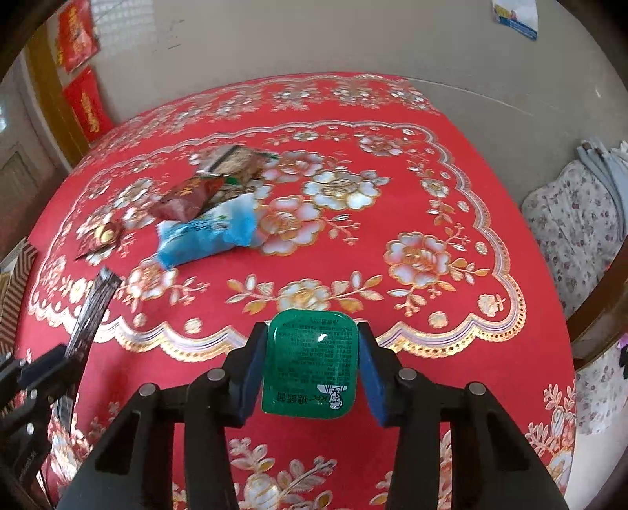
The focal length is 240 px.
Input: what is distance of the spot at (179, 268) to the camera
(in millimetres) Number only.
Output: 164
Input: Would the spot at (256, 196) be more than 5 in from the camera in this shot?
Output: Yes
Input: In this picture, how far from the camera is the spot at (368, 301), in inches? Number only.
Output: 5.6
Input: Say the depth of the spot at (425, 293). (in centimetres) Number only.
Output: 14.1
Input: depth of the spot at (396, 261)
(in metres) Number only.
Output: 0.155
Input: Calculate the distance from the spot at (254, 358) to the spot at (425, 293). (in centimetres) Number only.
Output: 11.0
